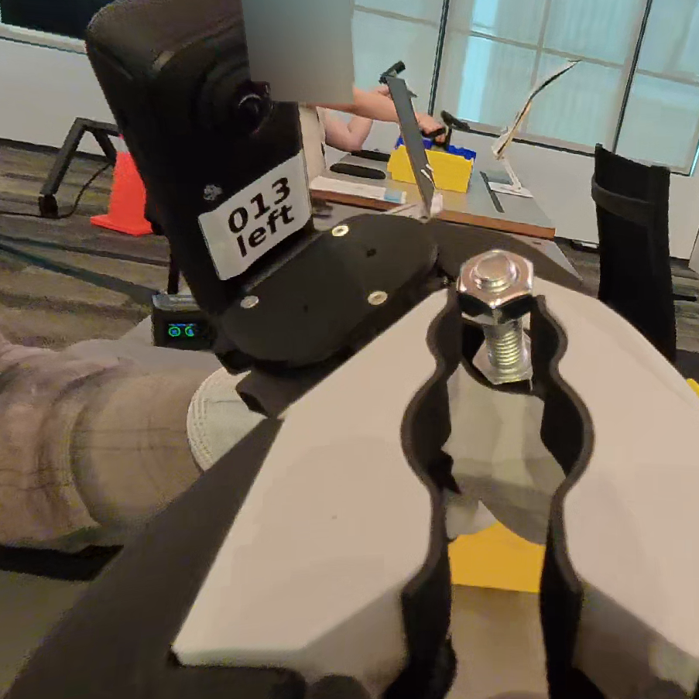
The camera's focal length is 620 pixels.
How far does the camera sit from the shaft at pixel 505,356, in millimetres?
The shaft at pixel 505,356 sits about 143 millimetres away.
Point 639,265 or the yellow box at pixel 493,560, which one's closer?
The yellow box at pixel 493,560, it seems.
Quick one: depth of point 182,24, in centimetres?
I'd estimate 15.4 centimetres.
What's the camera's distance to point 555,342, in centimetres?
Around 11.2 centimetres.
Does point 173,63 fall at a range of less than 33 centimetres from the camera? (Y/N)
Y
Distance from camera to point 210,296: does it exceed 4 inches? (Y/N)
Y
